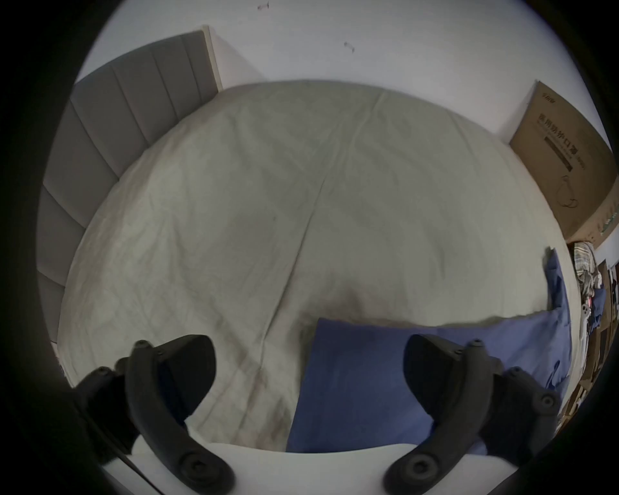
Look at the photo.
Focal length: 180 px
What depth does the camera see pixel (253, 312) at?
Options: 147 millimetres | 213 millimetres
147 millimetres
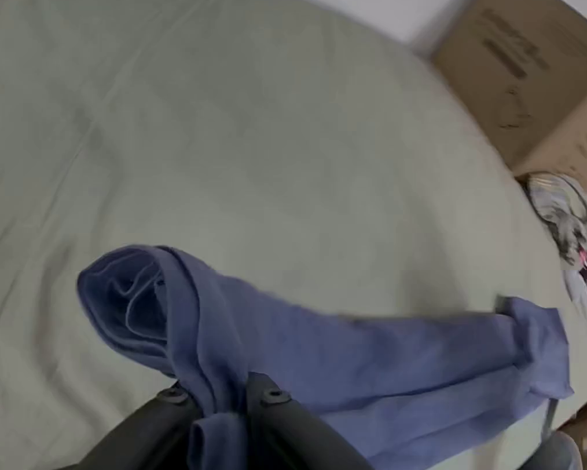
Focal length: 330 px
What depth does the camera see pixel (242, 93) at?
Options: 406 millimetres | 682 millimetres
406 millimetres
